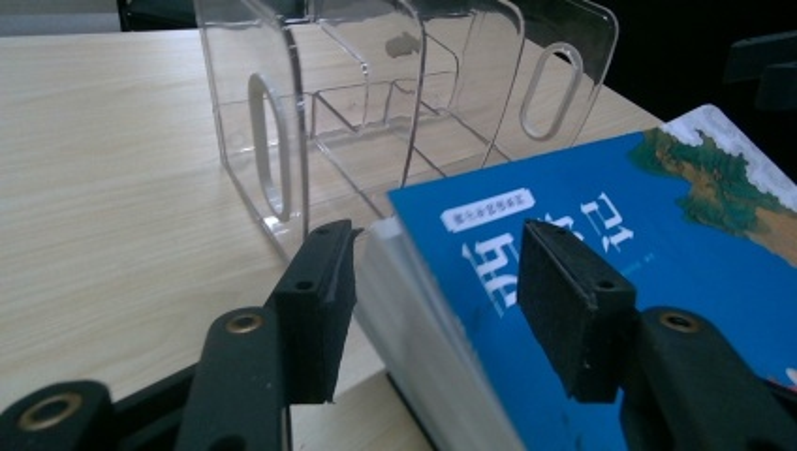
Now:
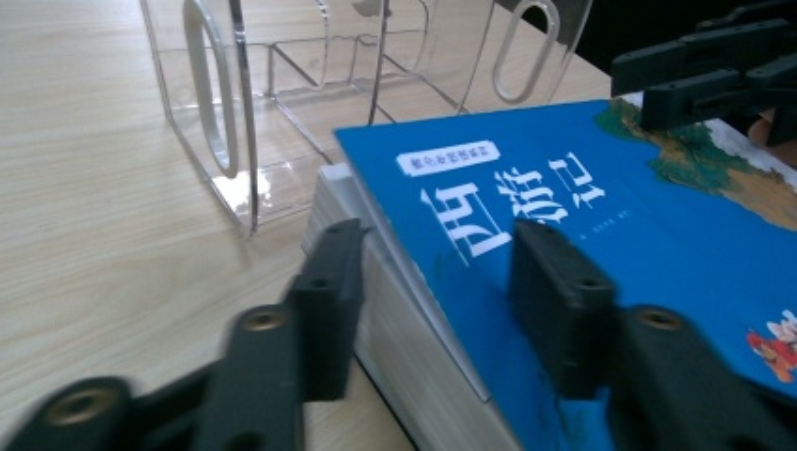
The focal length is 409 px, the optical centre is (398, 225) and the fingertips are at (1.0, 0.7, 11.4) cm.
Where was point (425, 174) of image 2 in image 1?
[466, 228]
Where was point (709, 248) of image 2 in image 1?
[734, 294]
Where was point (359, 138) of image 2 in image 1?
[410, 198]
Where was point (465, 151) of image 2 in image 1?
[502, 201]
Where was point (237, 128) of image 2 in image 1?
[292, 180]
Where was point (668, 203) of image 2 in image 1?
[692, 248]
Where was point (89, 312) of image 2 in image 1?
[162, 342]
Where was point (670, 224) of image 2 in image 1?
[693, 269]
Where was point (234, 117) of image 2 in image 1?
[290, 171]
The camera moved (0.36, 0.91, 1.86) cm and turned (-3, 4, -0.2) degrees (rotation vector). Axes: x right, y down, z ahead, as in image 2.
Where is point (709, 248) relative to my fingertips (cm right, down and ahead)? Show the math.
Same point in image 1: (734, 294)
Lens distortion: small
Without the rotation = (734, 294) rotated by (3, -4, 0.2) degrees = (686, 270)
Disparity in x = 686 - 709 = -23 px
Pixels from centre = 686 - 398 = 288 px
Depth = (focal length · move right - pixels from centre · move ahead) / disparity = (409 · 0.36 - 288 · 1.86) / (-23) = (147.24 - 535.68) / (-23) = -388.44 / (-23) = 16.9 cm
Right of the camera ≈ 13.0 cm
Down from the camera ≈ 1.0 cm
Offset = (right, down, depth) - fingertips = (13.0, 1.0, 16.9) - (1.0, 0.7, 11.4) = (12.0, 0.3, 5.5) cm
If I closed now, would that point be between the fingertips? no
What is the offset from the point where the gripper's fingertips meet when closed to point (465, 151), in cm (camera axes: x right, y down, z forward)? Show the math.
Same point in image 1: (502, 201)
Lens distortion: small
Without the rotation = (502, 201) rotated by (3, -4, 0.2) degrees = (473, 180)
Disparity in y = 180 - 151 = 29 px
Pixels from centre = 180 - 225 = -45 px
Depth = (focal length · move down - pixels from centre · move ahead) / disparity = (409 · 0.91 - (-45) · 1.86) / 29 = (372.19 - (-83.7)) / 29 = 455.89 / 29 = 15.7 cm
Right of the camera = (x - centre x) · depth / focal length = (465 - 398) · 15.7 / 409 = 2.6 cm
Down from the camera = (y - centre y) · depth / focal length = (151 - 225) · 15.7 / 409 = -2.8 cm
Offset = (right, down, depth) - fingertips = (2.6, -2.8, 15.7) - (1.0, 0.7, 11.4) = (1.6, -3.5, 4.3) cm
If I closed now, would that point be between the fingertips? no
